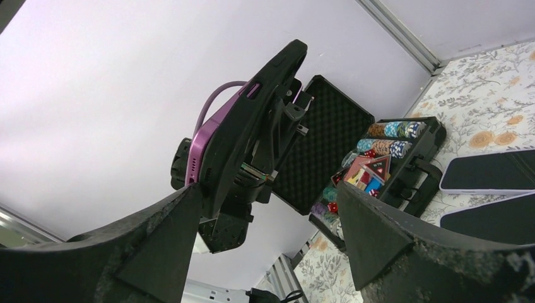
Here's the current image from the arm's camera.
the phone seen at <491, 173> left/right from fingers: Right by 34.3 centimetres
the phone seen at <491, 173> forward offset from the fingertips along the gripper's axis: 16.4 centimetres
